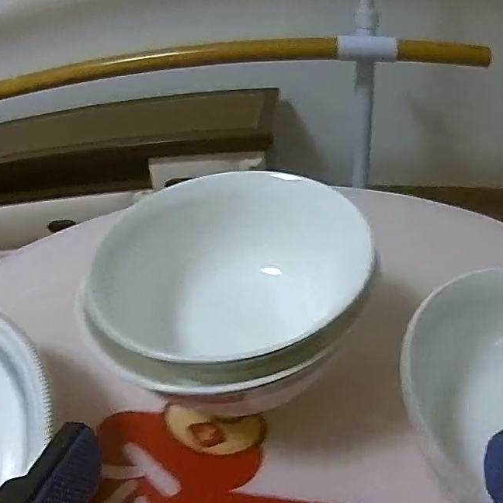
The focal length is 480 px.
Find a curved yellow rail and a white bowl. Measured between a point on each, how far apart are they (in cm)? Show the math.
Curved yellow rail: at (248, 50), depth ≈ 94.2 cm
White bowl: at (231, 265), depth ≈ 24.5 cm
Offset in the image plane ≈ 51.6 cm
Depth offset = 94.2 - 24.5 = 69.7 cm
Distance = √(offset in the image plane² + depth offset²) = √(51.6² + 69.7²) = 86.7 cm
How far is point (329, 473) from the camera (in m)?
0.207
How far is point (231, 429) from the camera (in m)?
0.227
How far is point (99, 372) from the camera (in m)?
0.254
